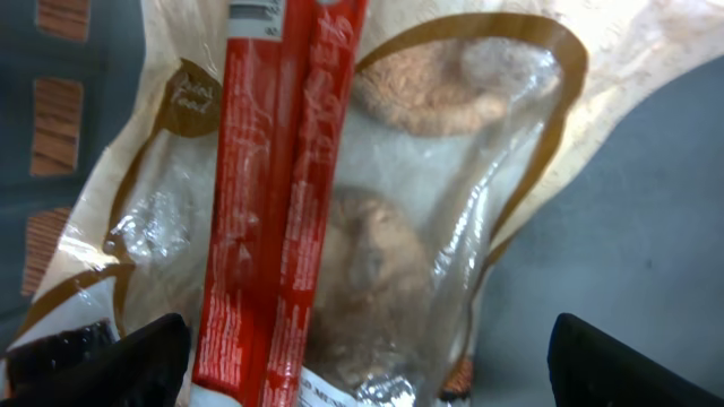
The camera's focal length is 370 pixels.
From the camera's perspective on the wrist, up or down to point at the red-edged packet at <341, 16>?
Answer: Up, in its own frame.
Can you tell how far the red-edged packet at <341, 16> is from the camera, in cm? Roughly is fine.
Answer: 8 centimeters, roughly.
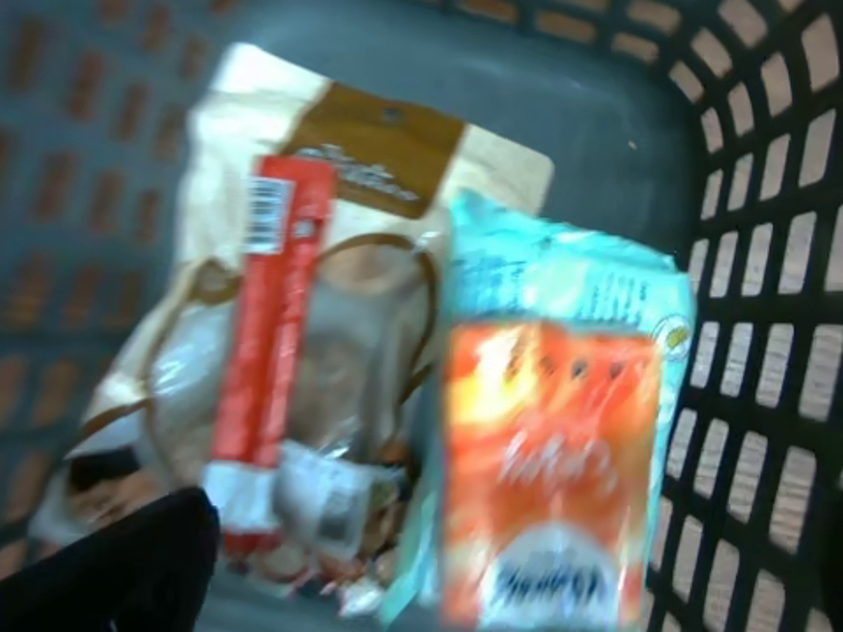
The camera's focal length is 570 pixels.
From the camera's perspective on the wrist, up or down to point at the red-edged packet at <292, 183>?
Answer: Up, in its own frame.
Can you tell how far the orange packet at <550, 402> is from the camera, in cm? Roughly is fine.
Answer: 14 centimeters, roughly.
